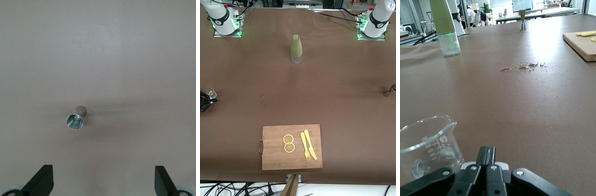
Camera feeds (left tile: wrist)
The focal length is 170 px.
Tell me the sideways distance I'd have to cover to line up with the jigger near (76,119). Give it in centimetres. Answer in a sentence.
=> To be in line with the jigger near (76,119), the fingertips should slide 10.9 cm to the left.
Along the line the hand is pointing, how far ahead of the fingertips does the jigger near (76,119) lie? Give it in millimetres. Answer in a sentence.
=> The fingertips would draw even with the jigger near (76,119) after a forward move of 350 mm.
